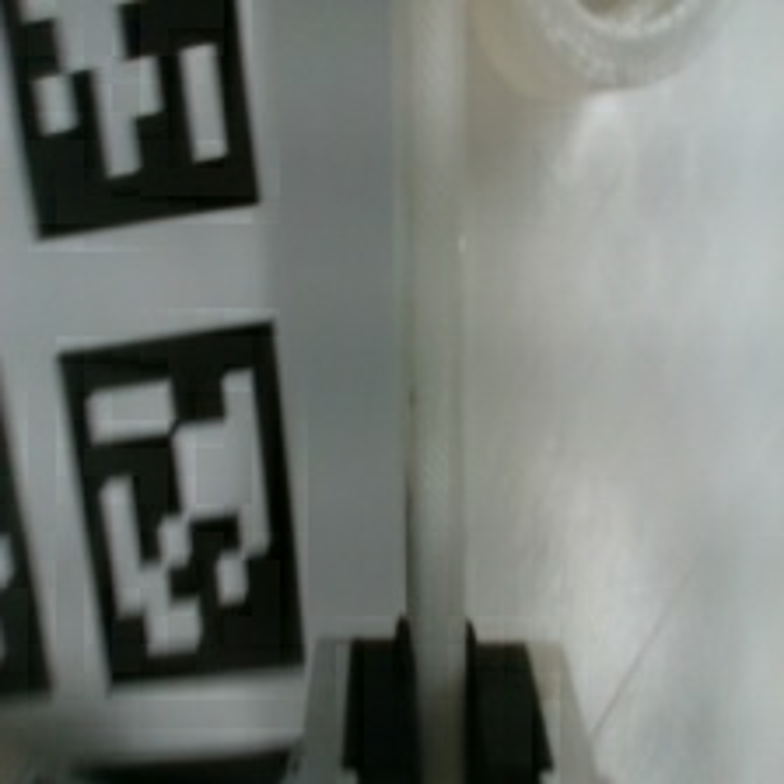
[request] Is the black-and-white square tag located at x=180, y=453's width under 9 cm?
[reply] Yes.
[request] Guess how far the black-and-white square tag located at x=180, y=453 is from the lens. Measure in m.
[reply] Roughly 0.12 m.
